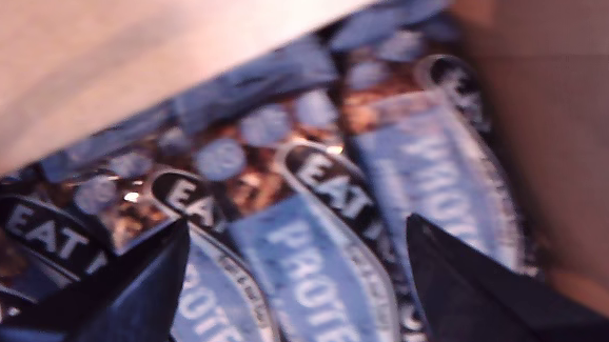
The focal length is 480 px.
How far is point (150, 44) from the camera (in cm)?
6.6
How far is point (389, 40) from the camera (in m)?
0.130
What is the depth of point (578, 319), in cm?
7.6
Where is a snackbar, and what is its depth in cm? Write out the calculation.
Position in the image: (317, 281)
Opposite edges: (239, 248), (372, 202)
Size in pixels = √((372 − 239)² + (248 − 202)²) = 141 px
Physical size ≈ 4.0 cm
Depth = focal length × physical size / size in pixels = 480 × 4.0 / 141 = 13.6 cm
